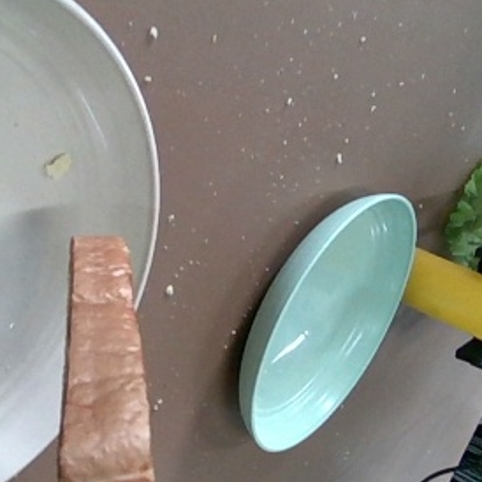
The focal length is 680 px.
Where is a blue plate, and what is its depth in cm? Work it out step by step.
Location: (333, 301)
Endpoints: (261, 443), (385, 195)
Apparent span = sqrt((385 - 261)**2 + (443 - 195)**2) = 277 px
Real span ~ 19.3 cm
Depth = focal length * real span / apparent span = 680 * 19.3 / 277 = 47.4 cm
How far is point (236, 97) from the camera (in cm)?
32.7
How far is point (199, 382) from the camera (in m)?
0.430
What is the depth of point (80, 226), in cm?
27.6
